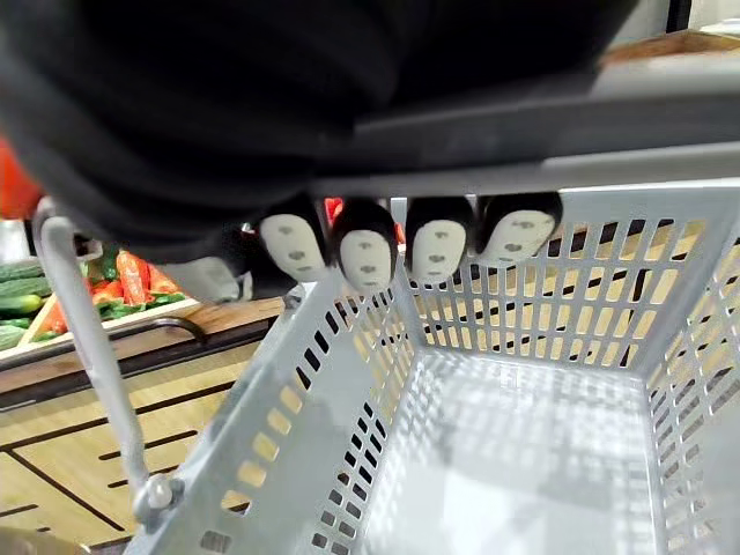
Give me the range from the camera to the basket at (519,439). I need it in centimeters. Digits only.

31.6

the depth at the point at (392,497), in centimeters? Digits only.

30.5

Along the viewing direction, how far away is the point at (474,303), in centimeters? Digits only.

38.1

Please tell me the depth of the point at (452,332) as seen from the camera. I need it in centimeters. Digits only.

40.6

